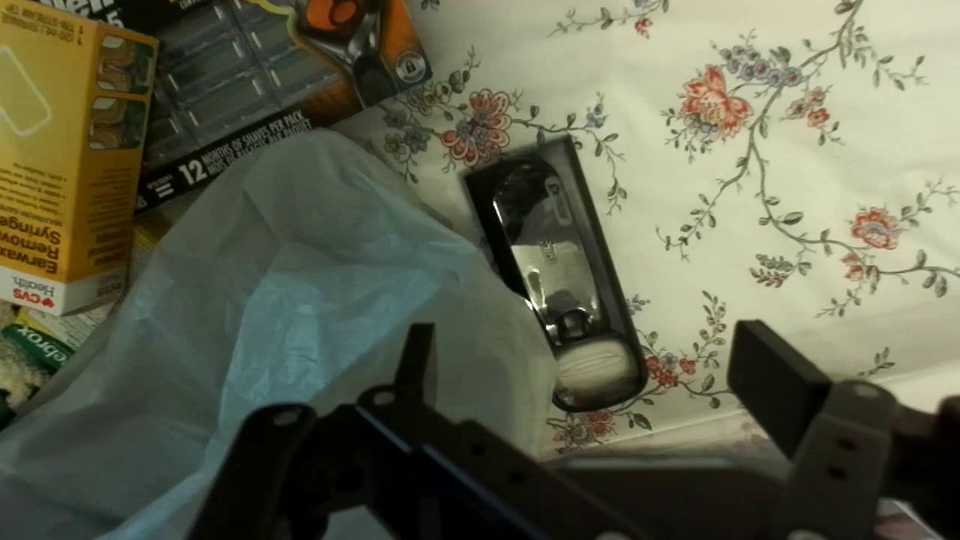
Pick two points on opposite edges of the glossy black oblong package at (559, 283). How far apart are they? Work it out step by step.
Actual size ≈ 14.8 cm
Edges: (516, 154), (602, 407)
Apparent size = √((602 − 516)² + (407 − 154)²) = 267 px
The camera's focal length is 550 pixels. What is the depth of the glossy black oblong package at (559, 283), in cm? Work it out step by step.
Distance = focal length × actual size ÷ apparent size = 550 × 14.8 ÷ 267 = 30.5 cm
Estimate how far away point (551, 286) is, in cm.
29.0
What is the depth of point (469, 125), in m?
0.282
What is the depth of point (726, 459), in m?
0.328
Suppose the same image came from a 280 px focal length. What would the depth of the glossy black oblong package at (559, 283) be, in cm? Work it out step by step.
Distance = focal length × actual size ÷ apparent size = 280 × 14.8 ÷ 267 = 15.5 cm
